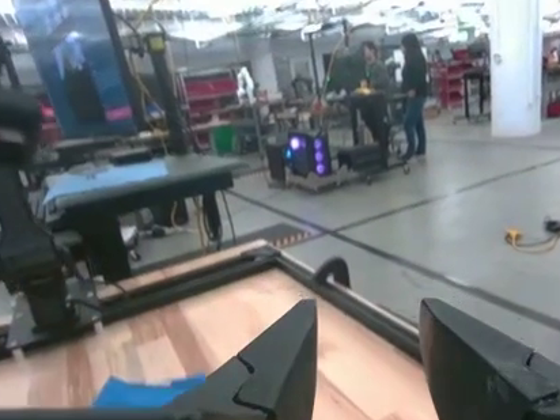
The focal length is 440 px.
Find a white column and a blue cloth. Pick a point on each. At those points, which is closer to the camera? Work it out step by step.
White column: pixel (517, 19), depth ≈ 543.2 cm
Blue cloth: pixel (105, 181), depth ≈ 110.0 cm
Depths: 110.0 < 543.2
Answer: blue cloth
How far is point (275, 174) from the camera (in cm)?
555.9
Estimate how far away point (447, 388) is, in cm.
8.8
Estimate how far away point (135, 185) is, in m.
1.044
